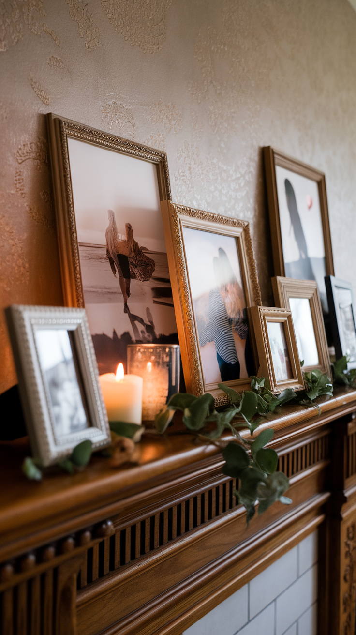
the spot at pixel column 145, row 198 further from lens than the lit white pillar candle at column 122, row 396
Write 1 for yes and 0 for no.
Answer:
1
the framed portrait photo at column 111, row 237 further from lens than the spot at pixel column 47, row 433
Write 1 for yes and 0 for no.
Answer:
1
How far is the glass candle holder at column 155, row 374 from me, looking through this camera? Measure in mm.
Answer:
815 millimetres
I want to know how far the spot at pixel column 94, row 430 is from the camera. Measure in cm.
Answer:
67.8 centimetres
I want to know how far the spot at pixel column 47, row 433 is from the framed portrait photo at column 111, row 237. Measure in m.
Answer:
0.421 metres
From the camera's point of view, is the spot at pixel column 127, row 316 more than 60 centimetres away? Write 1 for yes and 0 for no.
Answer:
1
